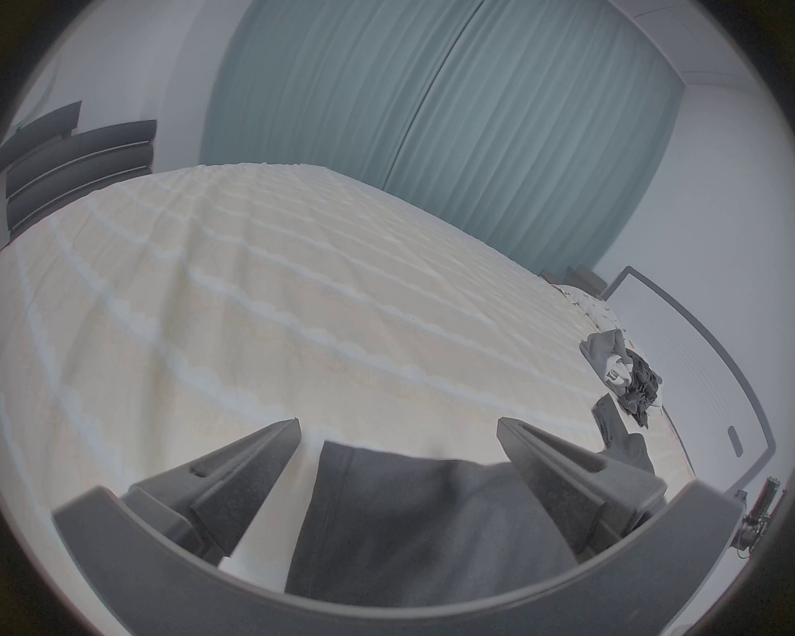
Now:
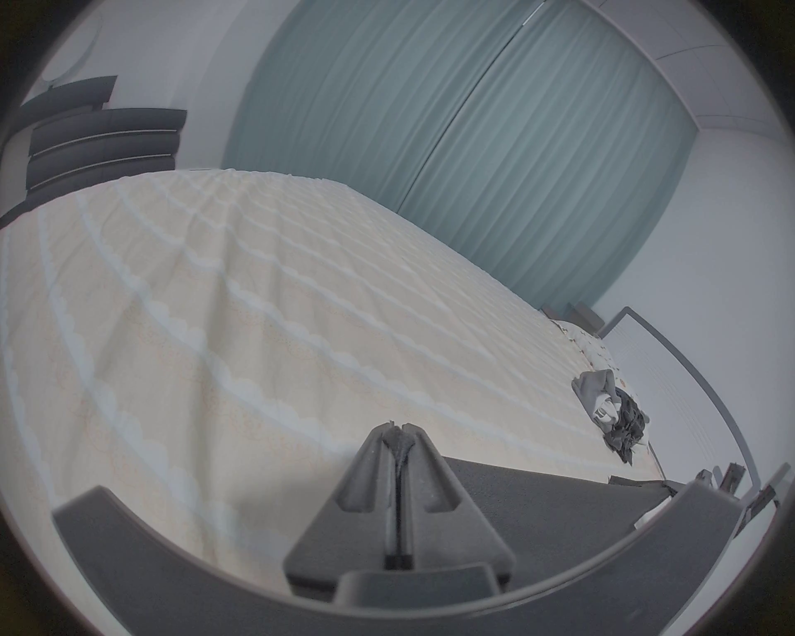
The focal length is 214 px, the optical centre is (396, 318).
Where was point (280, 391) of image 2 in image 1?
[241, 377]
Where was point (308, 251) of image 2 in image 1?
[280, 230]
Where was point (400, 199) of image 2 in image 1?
[384, 177]
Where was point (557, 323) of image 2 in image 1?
[558, 287]
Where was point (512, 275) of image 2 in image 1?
[508, 244]
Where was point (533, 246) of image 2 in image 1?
[526, 211]
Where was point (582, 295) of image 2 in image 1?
[581, 258]
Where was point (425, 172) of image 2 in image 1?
[407, 146]
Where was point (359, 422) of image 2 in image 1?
[334, 404]
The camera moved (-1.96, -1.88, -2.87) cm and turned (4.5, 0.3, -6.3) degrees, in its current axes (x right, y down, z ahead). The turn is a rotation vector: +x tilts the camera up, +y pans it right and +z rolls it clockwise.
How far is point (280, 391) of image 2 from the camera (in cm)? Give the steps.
Match in image 1: (241, 377)
Lens distortion: too large to triangulate
Depth by eye ≈ 14.4 cm
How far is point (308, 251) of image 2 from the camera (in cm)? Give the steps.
Match in image 1: (280, 230)
Lens distortion: too large to triangulate
Depth by eye ≈ 31.7 cm
